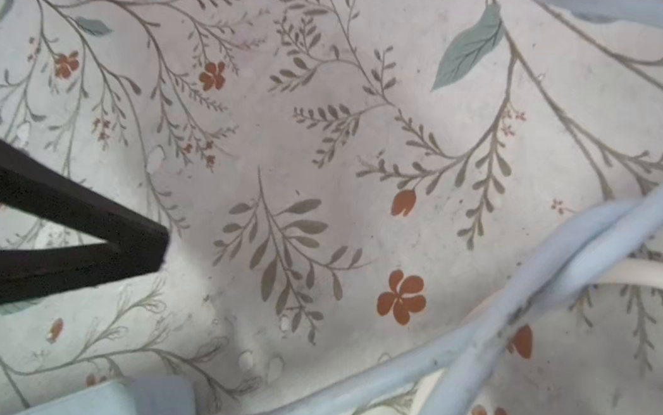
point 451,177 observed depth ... 15 centimetres
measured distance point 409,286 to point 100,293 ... 13 centimetres
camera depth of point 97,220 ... 13 centimetres
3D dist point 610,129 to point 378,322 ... 10 centimetres
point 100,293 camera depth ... 20 centimetres
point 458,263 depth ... 14 centimetres
